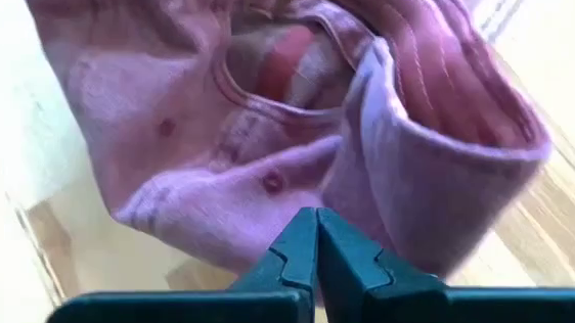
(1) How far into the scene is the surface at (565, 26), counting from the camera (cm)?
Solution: 15.4
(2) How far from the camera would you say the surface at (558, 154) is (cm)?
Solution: 14.4
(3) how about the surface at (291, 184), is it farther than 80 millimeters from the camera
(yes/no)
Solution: Yes.
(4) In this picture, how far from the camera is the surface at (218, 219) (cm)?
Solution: 12.3
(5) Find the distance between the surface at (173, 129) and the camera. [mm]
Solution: 139
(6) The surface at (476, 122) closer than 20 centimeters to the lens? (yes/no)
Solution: Yes.
